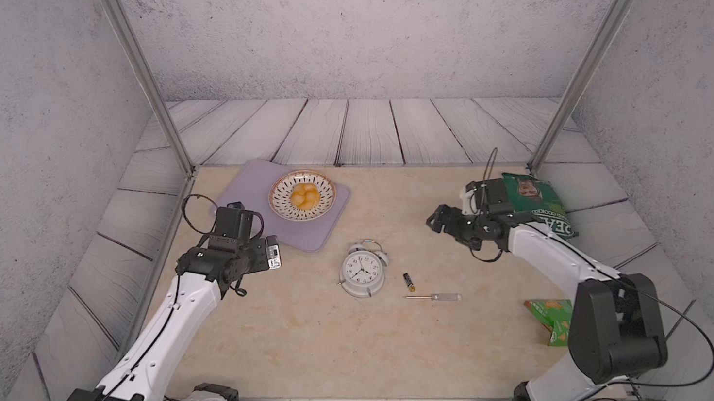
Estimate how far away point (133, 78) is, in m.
0.97
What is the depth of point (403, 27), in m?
0.92
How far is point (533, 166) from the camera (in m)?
1.25
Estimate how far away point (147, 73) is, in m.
0.99
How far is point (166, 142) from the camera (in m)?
1.15
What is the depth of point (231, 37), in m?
0.94
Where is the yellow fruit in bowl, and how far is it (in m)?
(306, 196), 1.106 m
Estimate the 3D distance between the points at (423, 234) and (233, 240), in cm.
61.7
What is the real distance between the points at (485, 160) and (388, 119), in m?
0.39
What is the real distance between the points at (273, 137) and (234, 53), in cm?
29.6
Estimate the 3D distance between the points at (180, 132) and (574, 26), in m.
1.15
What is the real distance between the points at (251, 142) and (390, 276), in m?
0.62
